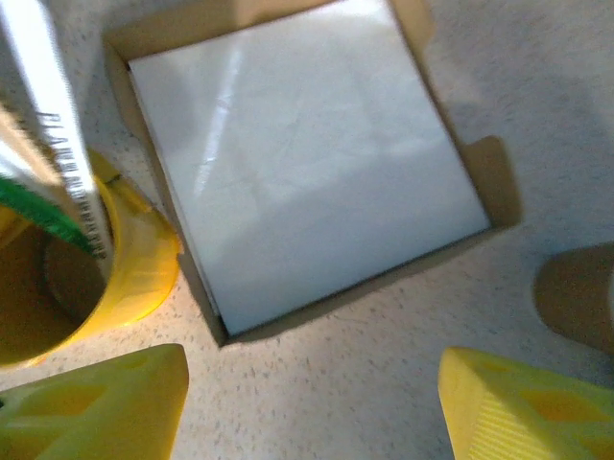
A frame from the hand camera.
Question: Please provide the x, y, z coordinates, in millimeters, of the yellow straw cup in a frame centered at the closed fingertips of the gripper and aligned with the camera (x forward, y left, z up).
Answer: (114, 153, -20)

